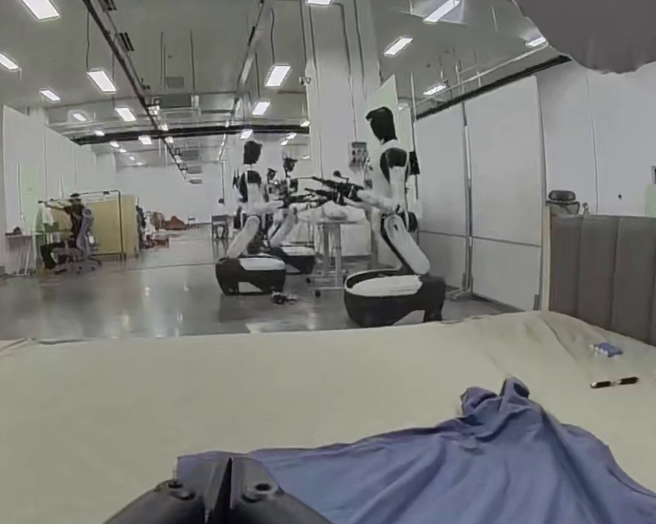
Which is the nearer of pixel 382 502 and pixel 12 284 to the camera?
pixel 382 502

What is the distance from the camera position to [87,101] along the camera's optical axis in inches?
291.54

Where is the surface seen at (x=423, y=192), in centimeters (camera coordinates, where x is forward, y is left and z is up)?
(458.3, -107.9, 75.9)

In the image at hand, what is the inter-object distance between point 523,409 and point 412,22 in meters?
9.023

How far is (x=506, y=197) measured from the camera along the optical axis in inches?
127.48

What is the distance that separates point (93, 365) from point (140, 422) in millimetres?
363

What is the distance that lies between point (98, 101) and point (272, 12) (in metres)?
4.082

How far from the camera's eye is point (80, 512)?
14.84 inches

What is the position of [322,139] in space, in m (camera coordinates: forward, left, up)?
(6.414, 0.038, 1.916)

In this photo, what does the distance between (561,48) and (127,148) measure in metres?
8.155

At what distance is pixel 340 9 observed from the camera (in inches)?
243.68

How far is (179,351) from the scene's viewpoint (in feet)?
3.365

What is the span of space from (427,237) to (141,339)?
3858mm

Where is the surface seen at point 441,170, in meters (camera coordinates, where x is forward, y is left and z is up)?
(4.185, -1.184, 0.922)

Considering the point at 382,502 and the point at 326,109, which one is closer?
the point at 382,502

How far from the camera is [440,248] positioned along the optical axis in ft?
14.190

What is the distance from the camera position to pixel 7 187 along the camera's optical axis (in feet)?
18.288

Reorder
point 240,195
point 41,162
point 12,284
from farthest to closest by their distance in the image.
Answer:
point 41,162 → point 12,284 → point 240,195

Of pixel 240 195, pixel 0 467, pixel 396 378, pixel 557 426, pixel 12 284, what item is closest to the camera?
pixel 0 467

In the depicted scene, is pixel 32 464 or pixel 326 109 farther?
pixel 326 109

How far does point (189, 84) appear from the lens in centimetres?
837.4

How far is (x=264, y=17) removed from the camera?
6547mm

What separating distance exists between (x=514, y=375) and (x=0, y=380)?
3.901ft
